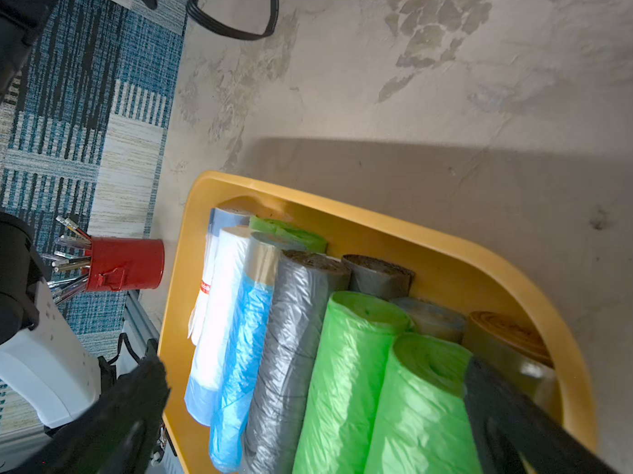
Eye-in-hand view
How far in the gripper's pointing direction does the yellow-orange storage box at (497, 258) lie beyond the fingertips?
About 3.3 centimetres along the axis.
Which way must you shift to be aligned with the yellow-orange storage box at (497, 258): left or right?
For the yellow-orange storage box at (497, 258), it's right.
